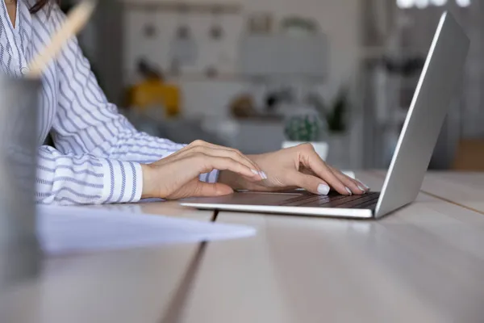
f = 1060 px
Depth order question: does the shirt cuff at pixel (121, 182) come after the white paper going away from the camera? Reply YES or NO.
YES
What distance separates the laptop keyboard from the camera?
Roughly 1.29 meters
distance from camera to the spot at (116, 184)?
Roughly 1.30 meters
